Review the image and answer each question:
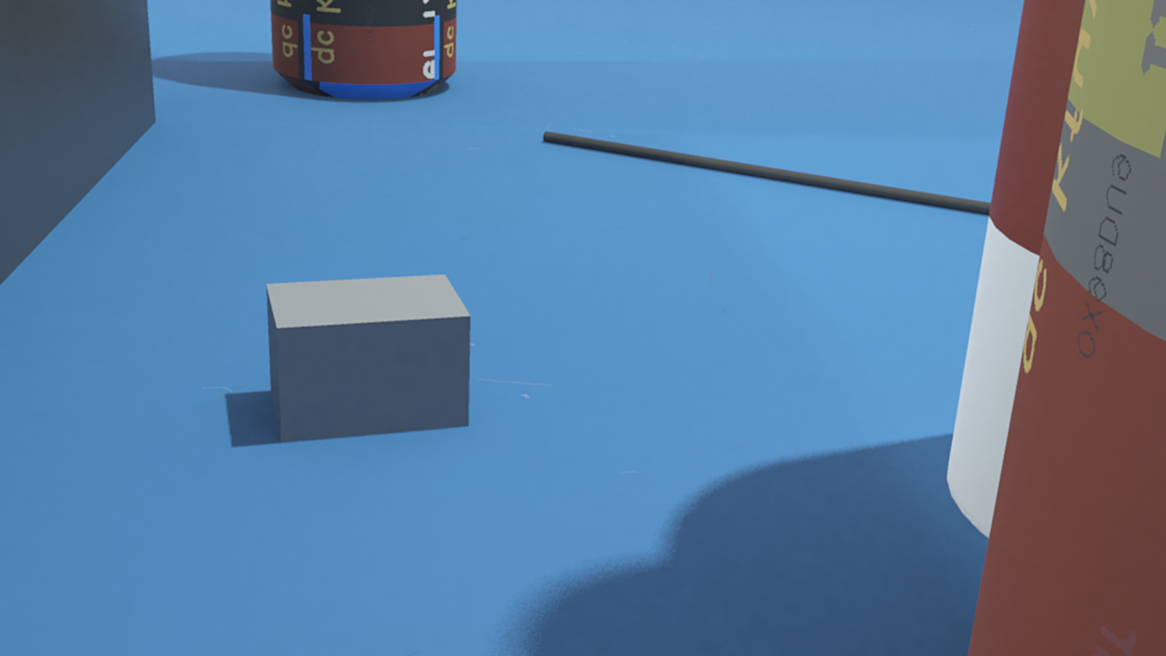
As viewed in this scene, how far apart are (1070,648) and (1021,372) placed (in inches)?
0.94

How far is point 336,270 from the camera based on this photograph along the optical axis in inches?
10.55

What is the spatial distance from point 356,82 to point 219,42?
0.12 meters

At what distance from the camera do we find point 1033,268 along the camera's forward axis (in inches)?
6.51

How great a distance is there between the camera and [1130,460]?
89 mm

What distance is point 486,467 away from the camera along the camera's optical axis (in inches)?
7.51

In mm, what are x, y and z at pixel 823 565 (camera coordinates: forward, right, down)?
(170, 31, 31)

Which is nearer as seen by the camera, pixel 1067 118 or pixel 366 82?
pixel 1067 118

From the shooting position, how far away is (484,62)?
0.50 m

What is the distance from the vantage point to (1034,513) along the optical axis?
10.2cm

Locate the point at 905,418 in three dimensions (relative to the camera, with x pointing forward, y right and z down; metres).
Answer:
(0.214, 0.052, 0.015)

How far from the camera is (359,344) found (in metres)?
0.19

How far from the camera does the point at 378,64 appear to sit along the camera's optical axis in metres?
0.42

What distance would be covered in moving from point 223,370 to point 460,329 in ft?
0.15

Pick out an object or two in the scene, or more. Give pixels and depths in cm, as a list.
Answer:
- block [367, 356]: 19.4 cm

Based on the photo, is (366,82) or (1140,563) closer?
(1140,563)

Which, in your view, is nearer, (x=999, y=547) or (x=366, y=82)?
(x=999, y=547)

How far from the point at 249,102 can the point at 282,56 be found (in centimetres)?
2.2
